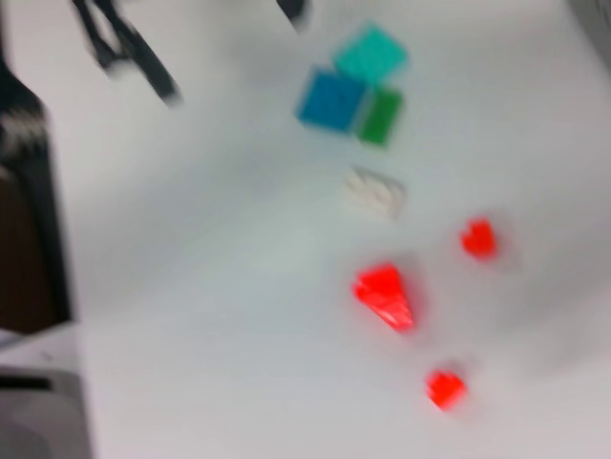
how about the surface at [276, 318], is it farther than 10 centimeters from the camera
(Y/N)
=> Y.
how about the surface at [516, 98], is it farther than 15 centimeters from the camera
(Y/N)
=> Y.
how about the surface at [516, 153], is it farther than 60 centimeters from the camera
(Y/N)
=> N.
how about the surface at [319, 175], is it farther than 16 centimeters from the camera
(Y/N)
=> Y.
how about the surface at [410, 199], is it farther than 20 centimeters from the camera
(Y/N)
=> Y.
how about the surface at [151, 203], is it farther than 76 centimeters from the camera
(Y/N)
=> N.
